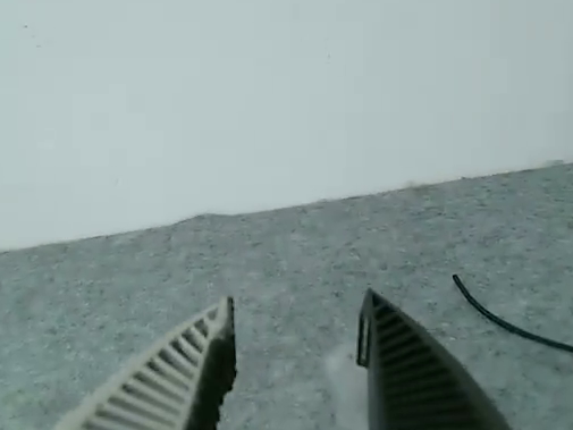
Input: Give the depth of the spot at pixel column 154, row 313 relative to the camera.
Output: approx. 350 mm
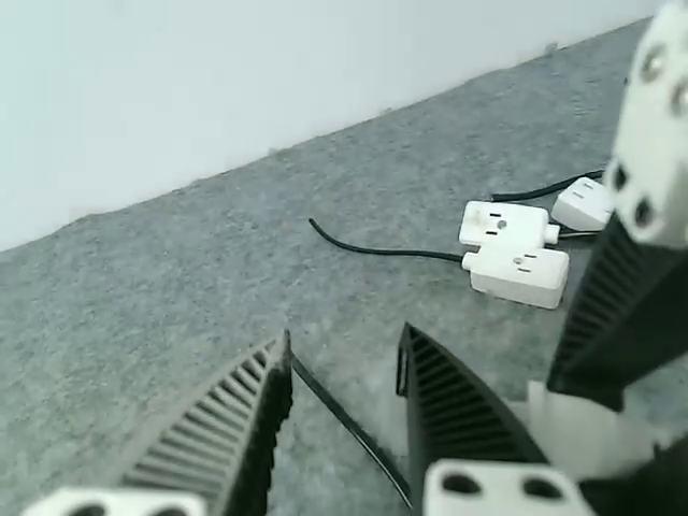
Input: Give the depth of the spot at pixel column 515, row 487 relative to the camera.
Output: approx. 71 mm
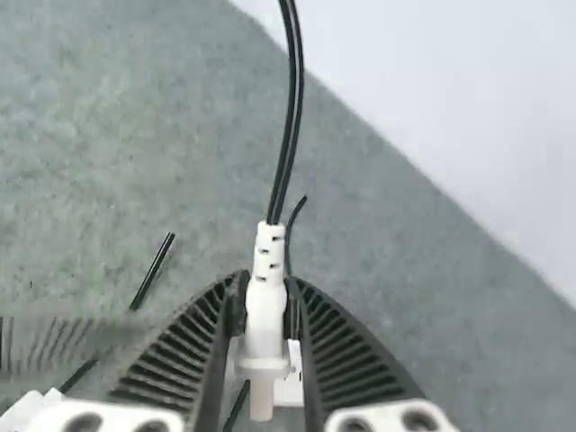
Input: Give the depth of the spot at pixel column 153, row 66 relative to the camera.
Output: approx. 395 mm
